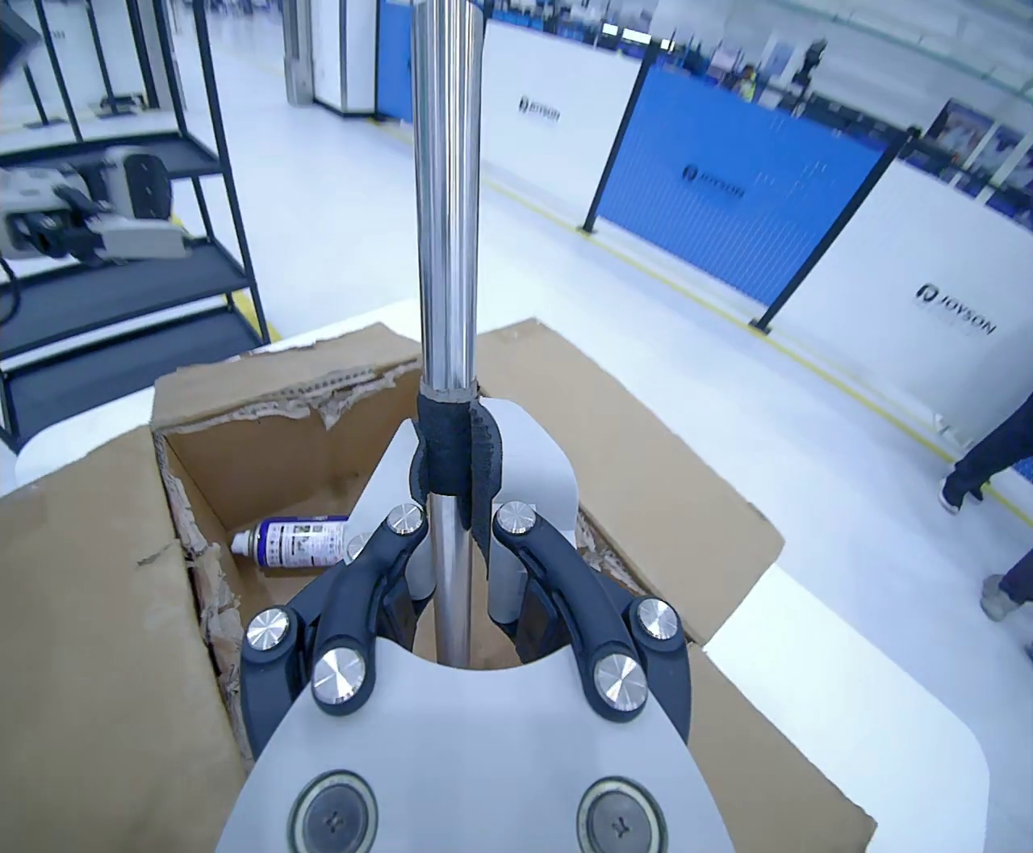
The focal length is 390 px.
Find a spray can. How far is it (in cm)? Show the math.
Pixel: (295, 541)
Endpoints: (288, 518), (288, 569)
Span in the image = 569 - 518 = 51 px
Actual span: about 4.2 cm
Depth = focal length * actual span / span in the image = 390 * 4.2 / 51 = 32.1 cm
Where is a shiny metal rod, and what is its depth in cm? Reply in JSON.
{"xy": [445, 202], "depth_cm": 9.1}
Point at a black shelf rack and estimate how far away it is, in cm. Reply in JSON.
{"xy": [119, 271], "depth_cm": 109.3}
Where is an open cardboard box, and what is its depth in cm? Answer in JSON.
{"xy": [96, 502], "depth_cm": 22.0}
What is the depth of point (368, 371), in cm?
33.2
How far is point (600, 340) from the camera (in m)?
2.01
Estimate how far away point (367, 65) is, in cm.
355.0
